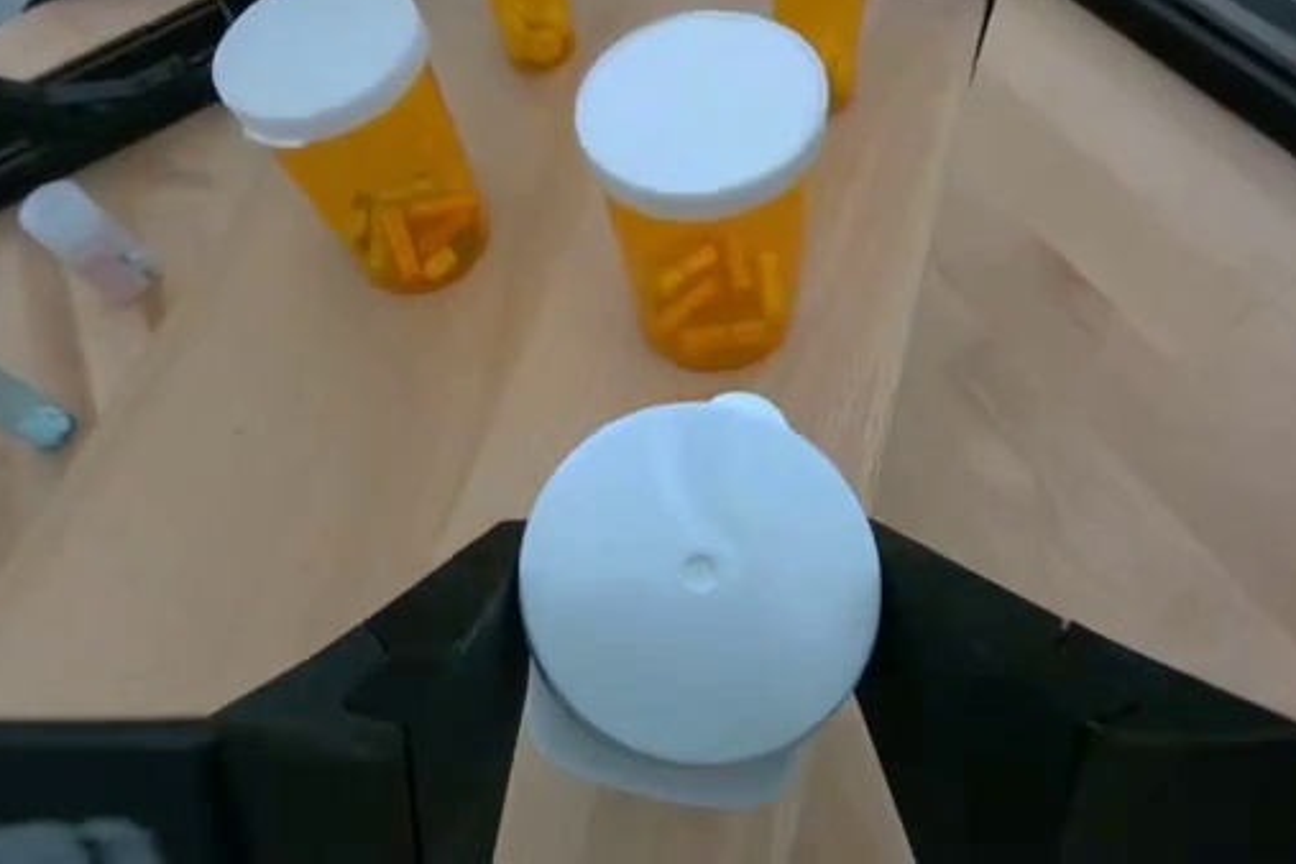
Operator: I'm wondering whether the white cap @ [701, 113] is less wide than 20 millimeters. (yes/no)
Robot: no
